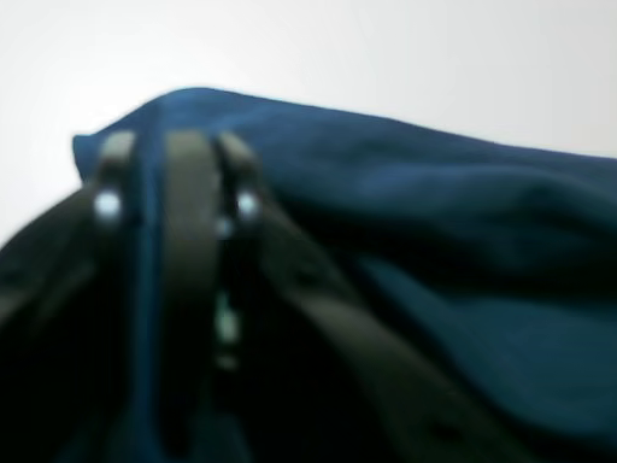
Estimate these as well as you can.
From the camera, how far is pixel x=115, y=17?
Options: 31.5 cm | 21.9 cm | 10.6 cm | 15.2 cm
21.9 cm
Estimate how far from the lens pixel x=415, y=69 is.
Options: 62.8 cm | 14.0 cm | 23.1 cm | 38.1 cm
23.1 cm
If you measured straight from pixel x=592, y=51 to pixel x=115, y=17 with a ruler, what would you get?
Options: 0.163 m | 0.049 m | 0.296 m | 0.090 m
0.163 m
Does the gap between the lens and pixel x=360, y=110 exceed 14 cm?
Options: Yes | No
Yes
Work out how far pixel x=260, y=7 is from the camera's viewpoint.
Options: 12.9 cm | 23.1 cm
23.1 cm
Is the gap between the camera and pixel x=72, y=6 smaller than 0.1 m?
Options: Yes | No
No
